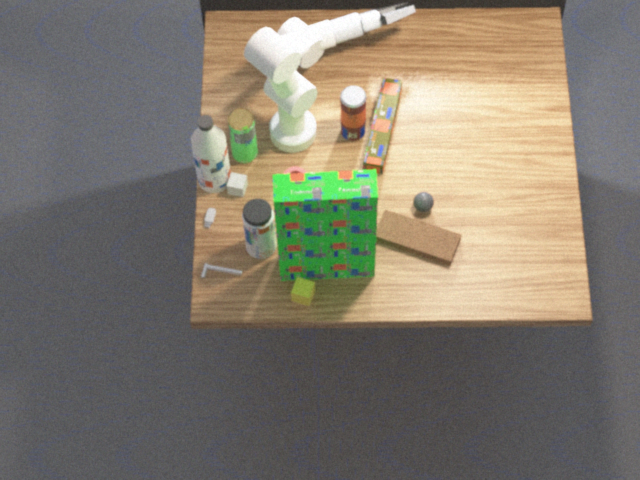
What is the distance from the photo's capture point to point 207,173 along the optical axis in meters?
2.79

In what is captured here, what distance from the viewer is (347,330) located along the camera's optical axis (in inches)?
134.60

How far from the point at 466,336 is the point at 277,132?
82.9cm

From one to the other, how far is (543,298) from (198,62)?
1.46m

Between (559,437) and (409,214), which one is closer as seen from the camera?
(409,214)

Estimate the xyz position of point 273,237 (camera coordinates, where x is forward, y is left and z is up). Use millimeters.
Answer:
(2735, 92, 5)

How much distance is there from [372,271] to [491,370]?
742 mm

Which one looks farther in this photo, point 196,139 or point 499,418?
point 499,418

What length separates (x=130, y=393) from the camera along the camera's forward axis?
334.9 centimetres

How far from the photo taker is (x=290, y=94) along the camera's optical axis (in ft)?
8.98

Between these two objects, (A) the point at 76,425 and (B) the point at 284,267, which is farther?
(A) the point at 76,425

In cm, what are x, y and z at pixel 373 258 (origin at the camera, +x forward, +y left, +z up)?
(269.0, -10.4, -3.6)

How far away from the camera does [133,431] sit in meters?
3.30

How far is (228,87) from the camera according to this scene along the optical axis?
2.98 m

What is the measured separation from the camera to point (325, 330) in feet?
11.22

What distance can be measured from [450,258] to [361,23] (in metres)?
0.55

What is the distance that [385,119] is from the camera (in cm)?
289.6

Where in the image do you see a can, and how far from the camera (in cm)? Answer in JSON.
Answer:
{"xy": [353, 113], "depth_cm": 281.7}
